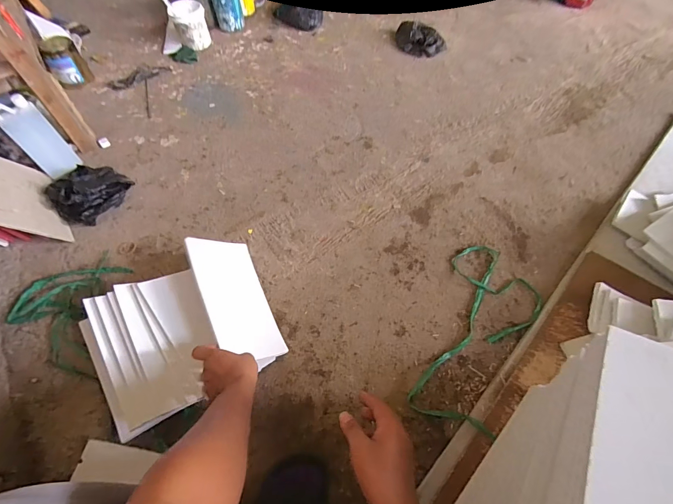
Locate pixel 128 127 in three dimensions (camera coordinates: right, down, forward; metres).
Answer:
(-0.648, -0.388, 1.093)

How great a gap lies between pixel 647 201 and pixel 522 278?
0.39m

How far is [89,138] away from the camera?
1018 mm

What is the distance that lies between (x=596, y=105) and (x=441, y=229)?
2.355 feet

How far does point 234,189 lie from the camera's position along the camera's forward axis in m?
0.98

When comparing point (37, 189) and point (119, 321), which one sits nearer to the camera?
point (119, 321)

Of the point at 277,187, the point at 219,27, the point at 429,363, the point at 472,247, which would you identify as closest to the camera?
the point at 429,363

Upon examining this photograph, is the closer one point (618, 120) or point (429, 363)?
point (429, 363)

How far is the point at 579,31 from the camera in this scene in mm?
1343

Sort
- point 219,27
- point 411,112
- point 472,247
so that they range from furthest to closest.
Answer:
point 219,27 → point 411,112 → point 472,247

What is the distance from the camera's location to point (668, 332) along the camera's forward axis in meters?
0.63

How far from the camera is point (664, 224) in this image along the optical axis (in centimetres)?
77.3

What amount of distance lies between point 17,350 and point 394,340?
793 millimetres

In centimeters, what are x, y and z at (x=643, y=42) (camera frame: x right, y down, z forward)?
(110.4, -75.5, 126.1)

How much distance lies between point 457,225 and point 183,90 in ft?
3.31

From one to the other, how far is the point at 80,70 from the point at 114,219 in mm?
630

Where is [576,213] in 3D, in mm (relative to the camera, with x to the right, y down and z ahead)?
(619, -99, 901)

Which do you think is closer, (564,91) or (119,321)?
(119,321)

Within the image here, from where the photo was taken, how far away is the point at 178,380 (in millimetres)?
650

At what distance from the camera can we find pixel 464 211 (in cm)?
91.7

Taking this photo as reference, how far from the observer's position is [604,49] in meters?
1.26

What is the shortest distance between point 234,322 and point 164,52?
3.718 feet

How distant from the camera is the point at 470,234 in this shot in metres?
0.88
